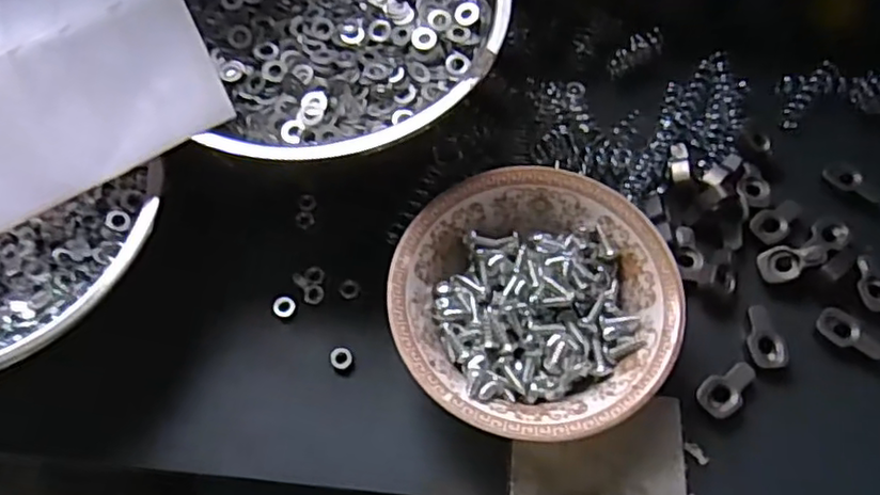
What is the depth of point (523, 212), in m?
0.287
